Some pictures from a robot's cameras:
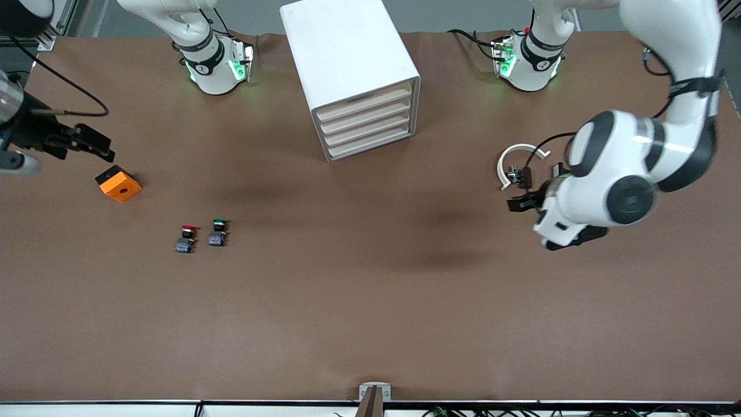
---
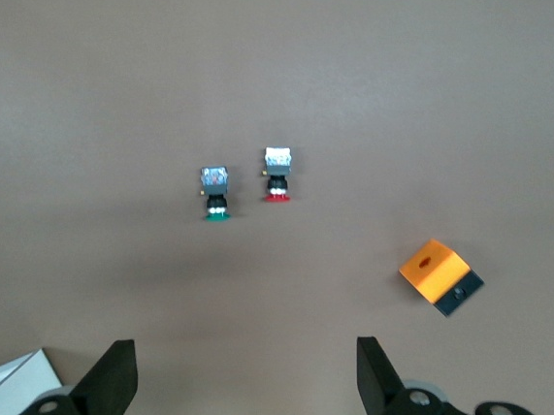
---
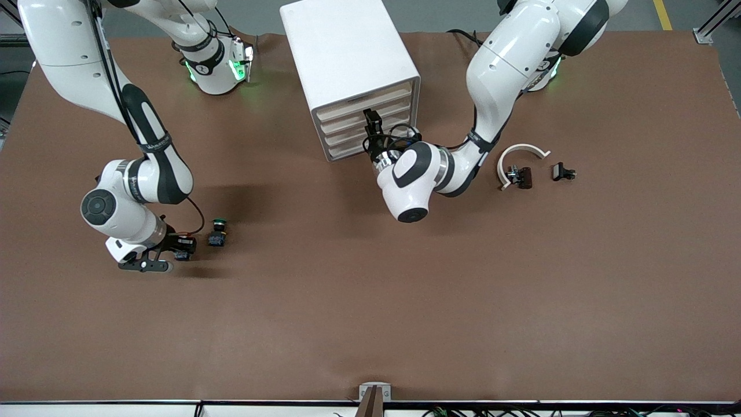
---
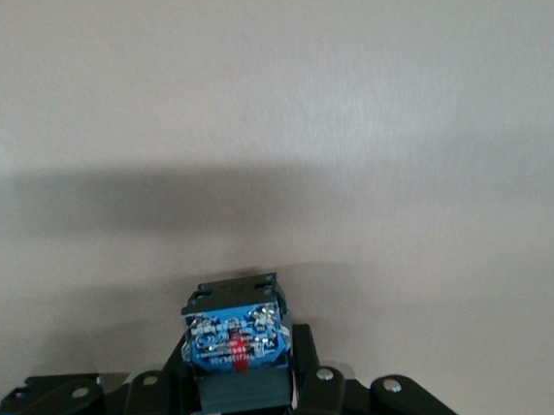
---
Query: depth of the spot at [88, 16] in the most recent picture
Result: Roughly 155 mm.
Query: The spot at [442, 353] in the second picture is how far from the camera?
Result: Roughly 616 mm.
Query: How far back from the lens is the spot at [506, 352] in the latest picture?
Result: Roughly 177 mm.
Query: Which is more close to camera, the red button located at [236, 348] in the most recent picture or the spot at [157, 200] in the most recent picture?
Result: The red button located at [236, 348] in the most recent picture.
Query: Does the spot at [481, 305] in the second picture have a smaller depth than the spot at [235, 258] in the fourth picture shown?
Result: Nope.
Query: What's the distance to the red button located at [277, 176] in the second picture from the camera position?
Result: Roughly 541 mm.
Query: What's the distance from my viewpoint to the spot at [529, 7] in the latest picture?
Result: Roughly 157 mm.
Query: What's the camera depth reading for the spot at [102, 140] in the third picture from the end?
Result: Roughly 549 mm.
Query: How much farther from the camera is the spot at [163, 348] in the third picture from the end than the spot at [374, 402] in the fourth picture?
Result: 505 mm.
